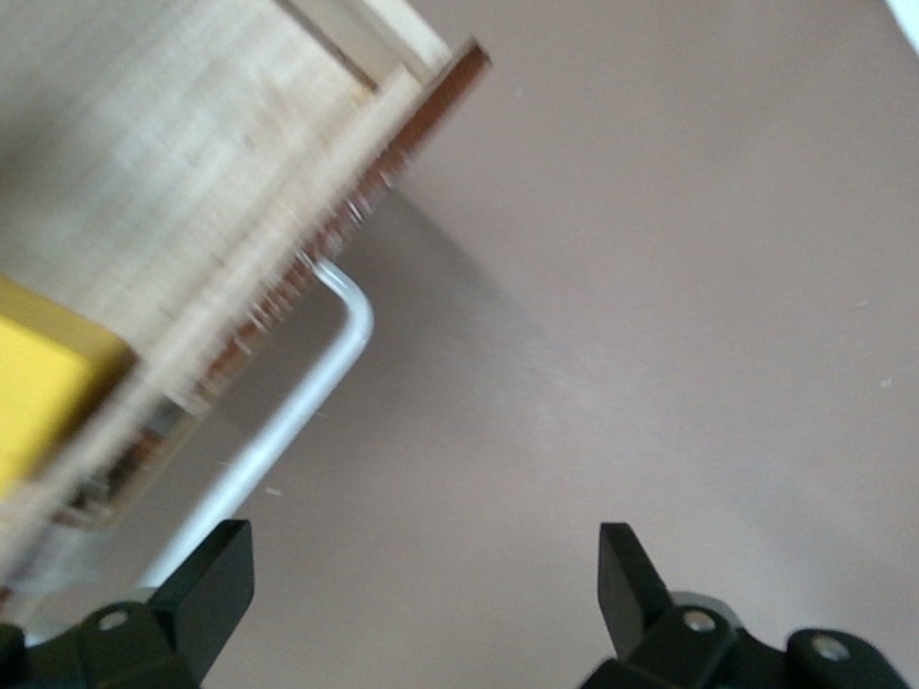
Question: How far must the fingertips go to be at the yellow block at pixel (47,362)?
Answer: about 12.2 cm

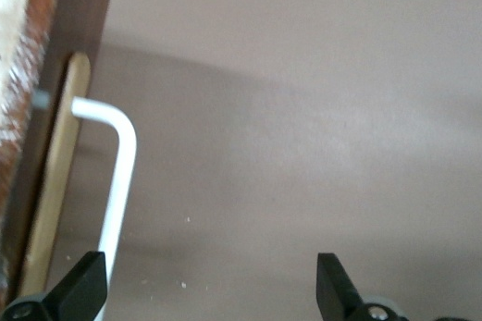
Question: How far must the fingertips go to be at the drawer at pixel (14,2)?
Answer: about 16.9 cm

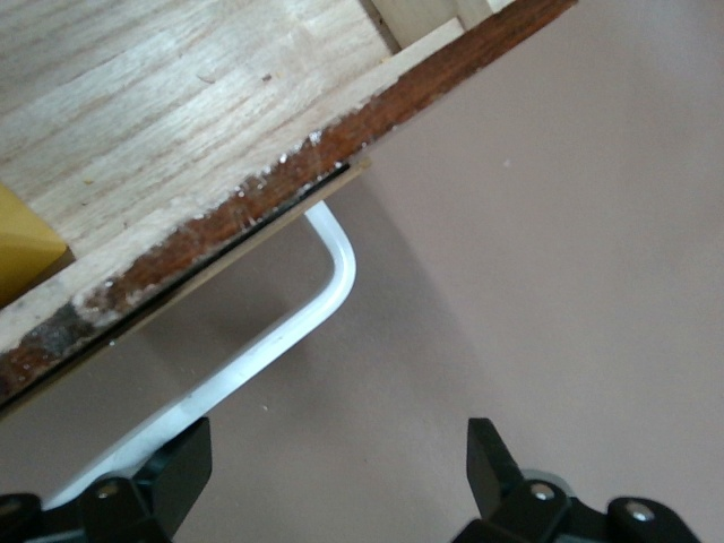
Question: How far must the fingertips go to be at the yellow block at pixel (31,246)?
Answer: about 11.8 cm

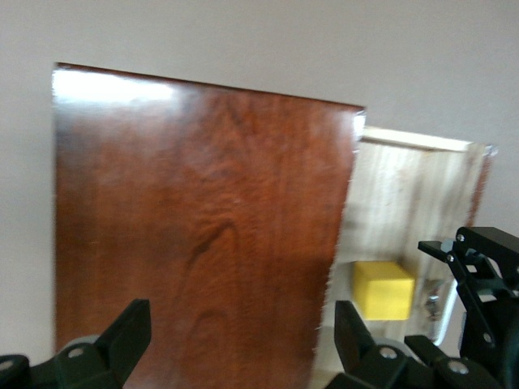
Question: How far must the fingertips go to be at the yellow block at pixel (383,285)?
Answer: about 22.1 cm

